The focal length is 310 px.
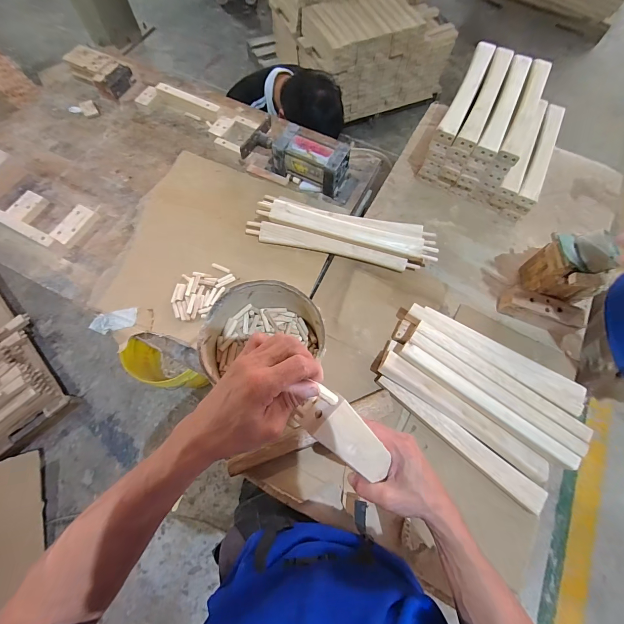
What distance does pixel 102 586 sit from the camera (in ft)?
0.908

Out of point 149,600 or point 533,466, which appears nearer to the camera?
point 533,466

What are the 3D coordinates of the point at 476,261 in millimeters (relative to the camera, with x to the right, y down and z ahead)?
(416, -128, 776)

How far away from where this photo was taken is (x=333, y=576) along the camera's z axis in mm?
361

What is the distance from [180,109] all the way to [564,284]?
1.113 metres

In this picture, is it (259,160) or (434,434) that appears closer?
(434,434)

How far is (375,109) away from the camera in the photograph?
1782mm

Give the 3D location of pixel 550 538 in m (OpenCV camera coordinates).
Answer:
(0.938, 0.890, 1.205)

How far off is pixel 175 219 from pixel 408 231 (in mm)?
566

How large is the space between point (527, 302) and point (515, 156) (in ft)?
1.074

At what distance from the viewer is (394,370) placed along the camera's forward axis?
2.072 feet

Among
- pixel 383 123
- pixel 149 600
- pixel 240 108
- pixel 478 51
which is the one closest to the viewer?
pixel 478 51

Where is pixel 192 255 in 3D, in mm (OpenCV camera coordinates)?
(-291, -137, 746)

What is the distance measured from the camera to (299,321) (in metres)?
0.640

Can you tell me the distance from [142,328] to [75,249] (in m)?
0.289

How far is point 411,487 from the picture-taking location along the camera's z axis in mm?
359

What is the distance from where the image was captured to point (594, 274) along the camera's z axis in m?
0.589

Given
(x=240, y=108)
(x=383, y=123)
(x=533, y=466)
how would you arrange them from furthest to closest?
1. (x=383, y=123)
2. (x=240, y=108)
3. (x=533, y=466)

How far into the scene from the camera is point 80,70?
2.992 ft

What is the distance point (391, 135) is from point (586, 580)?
87.50 inches

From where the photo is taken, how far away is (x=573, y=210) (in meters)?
0.837

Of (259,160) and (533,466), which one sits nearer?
(533,466)

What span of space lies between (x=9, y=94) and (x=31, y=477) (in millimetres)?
1588
